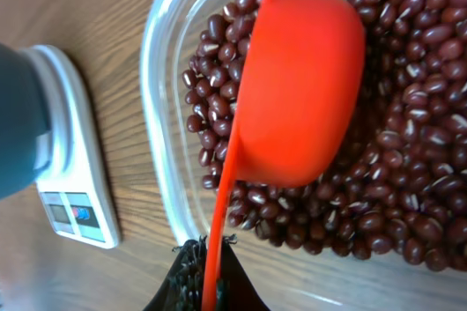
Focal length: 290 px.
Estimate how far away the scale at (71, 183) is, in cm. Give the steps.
True size ~ 21.1 cm
Opposite edges: (40, 45), (86, 242)
Apparent size = sqrt((86 - 40)**2 + (242 - 45)**2) = 202 px
Depth = focal length * true size / apparent size = 290 * 21.1 / 202 = 30.3 cm
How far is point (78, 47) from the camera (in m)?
0.28
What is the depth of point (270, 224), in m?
0.11
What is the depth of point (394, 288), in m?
0.13
